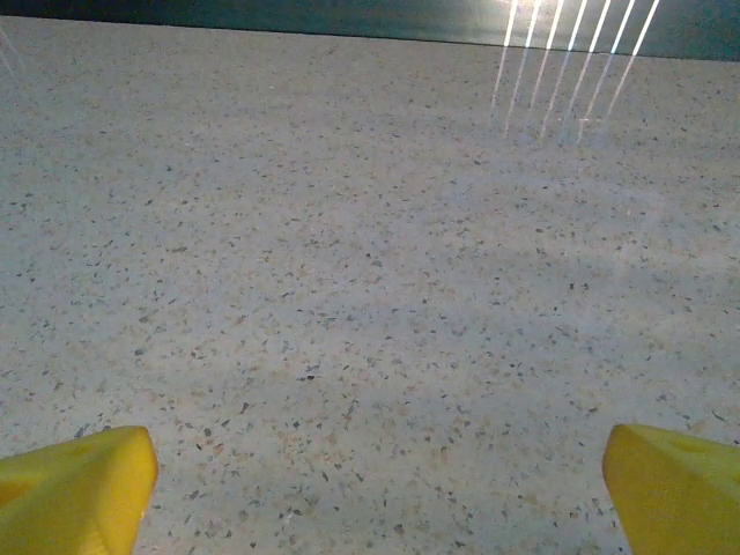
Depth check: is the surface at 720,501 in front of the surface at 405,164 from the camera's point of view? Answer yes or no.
yes
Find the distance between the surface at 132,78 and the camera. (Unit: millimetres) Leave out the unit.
356
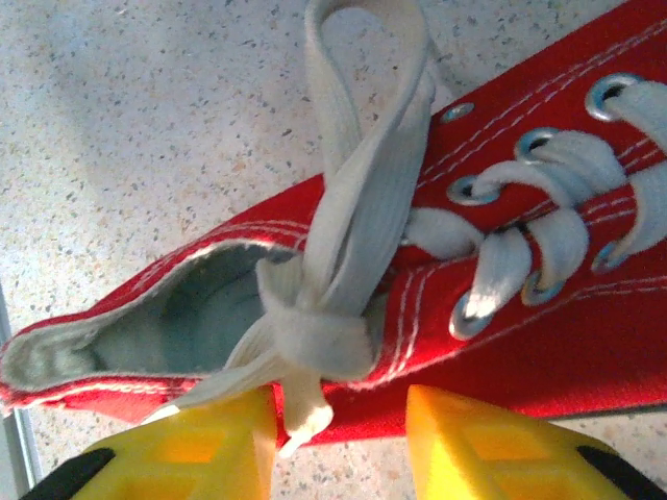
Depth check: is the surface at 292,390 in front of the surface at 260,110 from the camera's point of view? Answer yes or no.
yes
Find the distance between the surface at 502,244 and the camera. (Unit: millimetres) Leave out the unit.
64
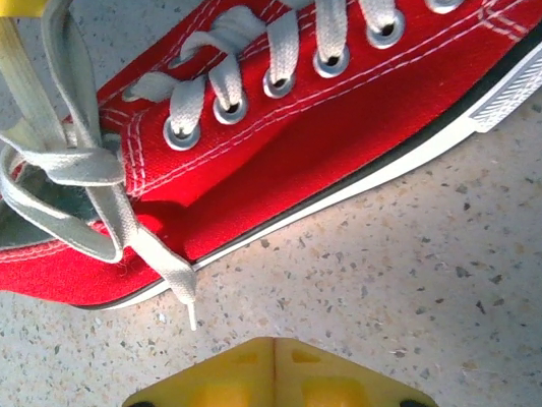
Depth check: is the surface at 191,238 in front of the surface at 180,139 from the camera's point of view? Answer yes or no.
no
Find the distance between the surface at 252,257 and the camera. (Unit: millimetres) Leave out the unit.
160
